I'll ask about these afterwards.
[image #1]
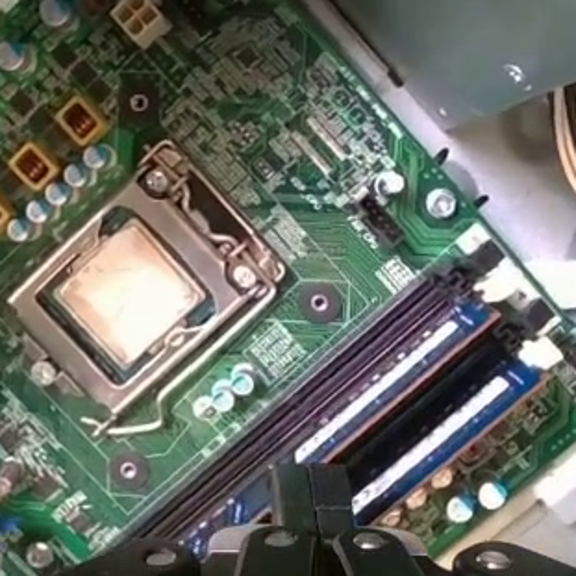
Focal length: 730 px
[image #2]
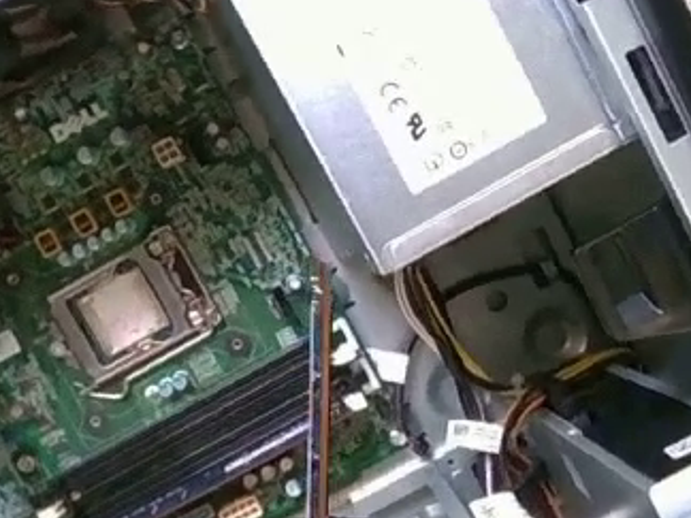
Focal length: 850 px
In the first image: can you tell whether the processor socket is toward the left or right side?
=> Left.
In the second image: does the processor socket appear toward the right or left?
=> Left.
